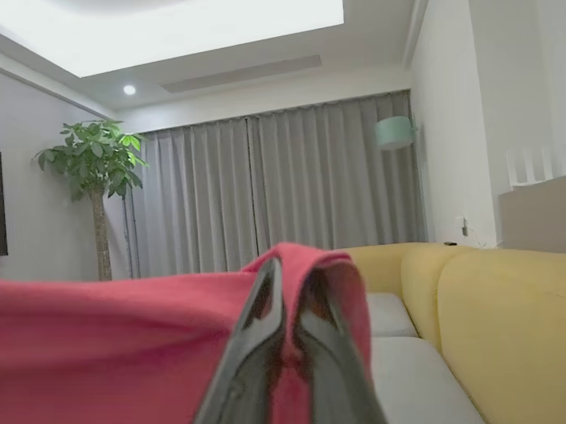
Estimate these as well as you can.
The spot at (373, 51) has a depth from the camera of 11.5 feet.
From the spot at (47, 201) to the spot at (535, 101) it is 10.8 feet.
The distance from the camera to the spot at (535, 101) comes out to 5.6 feet.
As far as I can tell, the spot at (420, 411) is 2.8 feet from the camera.
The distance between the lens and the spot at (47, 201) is 10.3 feet.
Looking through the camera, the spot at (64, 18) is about 9.6 feet away.
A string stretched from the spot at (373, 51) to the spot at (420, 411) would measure 10.7 feet.
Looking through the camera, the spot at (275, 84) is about 12.8 feet away.
